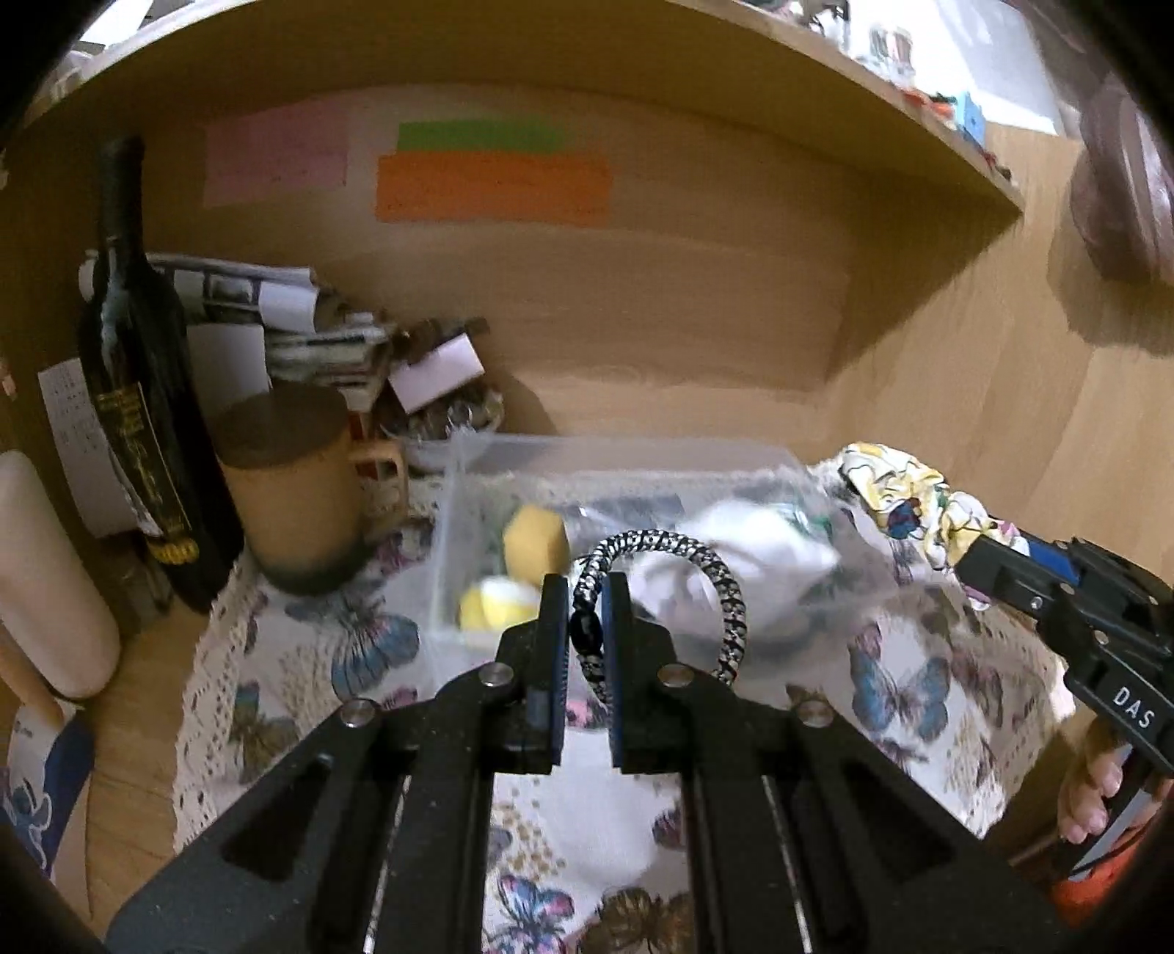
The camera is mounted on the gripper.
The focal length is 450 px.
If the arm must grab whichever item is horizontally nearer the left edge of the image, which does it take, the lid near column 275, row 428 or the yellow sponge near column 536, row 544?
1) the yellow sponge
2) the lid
2)
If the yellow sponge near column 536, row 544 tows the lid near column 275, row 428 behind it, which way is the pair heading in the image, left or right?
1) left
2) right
2)
